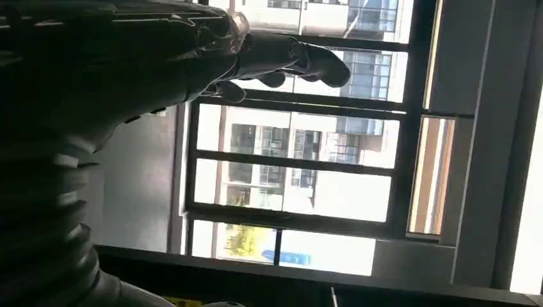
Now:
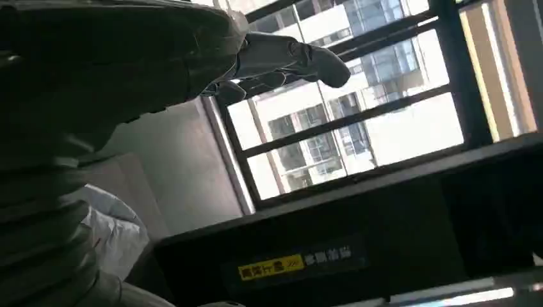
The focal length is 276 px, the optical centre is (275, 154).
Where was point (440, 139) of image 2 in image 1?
[369, 211]
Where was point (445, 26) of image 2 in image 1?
[409, 122]
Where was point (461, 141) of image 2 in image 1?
[384, 220]
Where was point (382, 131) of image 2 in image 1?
[329, 182]
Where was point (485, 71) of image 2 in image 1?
[423, 171]
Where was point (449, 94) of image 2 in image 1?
[389, 178]
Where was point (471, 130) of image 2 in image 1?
[395, 214]
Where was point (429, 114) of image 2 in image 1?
[369, 187]
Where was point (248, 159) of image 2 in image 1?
[198, 159]
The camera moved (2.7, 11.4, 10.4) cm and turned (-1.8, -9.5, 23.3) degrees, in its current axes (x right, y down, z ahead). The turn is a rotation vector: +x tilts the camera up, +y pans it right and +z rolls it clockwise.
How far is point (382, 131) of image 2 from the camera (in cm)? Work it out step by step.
Match in image 1: (329, 182)
Lens distortion: small
With the camera's turn undone = (329, 182) rotated by (1.8, 9.5, -23.3) degrees = (383, 140)
Parallax in y = 140 - 131 = 9 px, too small to triangulate
Depth ≈ 250.0 cm
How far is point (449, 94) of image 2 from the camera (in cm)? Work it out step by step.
Match in image 1: (389, 178)
Lens distortion: small
With the camera's turn undone = (389, 178) rotated by (1.8, 9.5, -23.3) degrees = (444, 110)
Parallax in y = 110 - 94 = 16 px
Pixels from centre = 110 - 154 = -44 px
Depth = (focal length · move down - pixels from centre · move ahead) / parallax = (276 · 11.4 - (-44) · 10.4) / 16 = (3146.4 - (-457.6)) / 16 = 3604 / 16 = 225.2 cm
